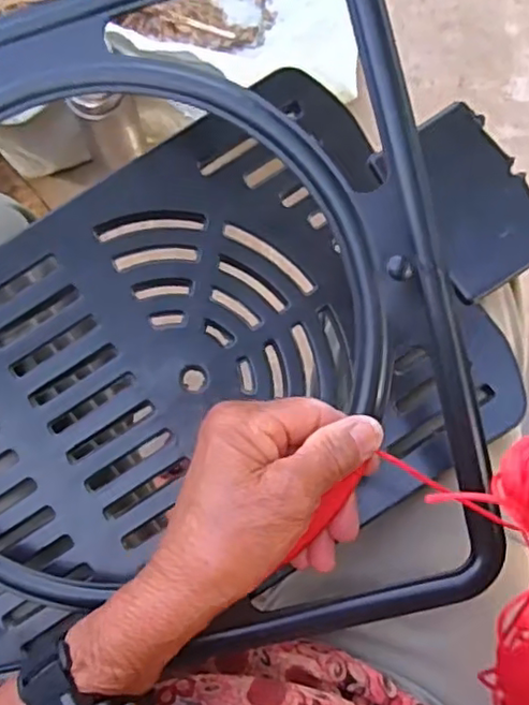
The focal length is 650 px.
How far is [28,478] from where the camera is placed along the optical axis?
1.126 feet

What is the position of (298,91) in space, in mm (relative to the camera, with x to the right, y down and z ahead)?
(16, -141, 381)

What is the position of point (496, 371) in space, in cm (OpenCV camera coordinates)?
(12.3, 1.3, 36.9)

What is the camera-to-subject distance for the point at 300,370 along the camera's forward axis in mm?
369

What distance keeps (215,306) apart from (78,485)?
0.125 meters

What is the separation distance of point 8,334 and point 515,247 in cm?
28.1

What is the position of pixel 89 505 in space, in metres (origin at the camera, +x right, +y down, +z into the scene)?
(-0.097, 0.085, 0.344)

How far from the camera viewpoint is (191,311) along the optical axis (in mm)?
366

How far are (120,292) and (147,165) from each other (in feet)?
0.226

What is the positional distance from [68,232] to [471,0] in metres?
0.792

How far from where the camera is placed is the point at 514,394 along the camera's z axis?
365 mm

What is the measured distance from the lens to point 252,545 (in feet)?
0.860

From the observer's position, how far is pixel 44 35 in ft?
1.038

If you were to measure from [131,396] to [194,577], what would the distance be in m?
0.129

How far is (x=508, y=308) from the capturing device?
402 millimetres

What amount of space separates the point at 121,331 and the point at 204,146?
109 millimetres

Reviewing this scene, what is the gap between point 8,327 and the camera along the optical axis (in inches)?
13.78

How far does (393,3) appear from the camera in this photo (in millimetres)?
906
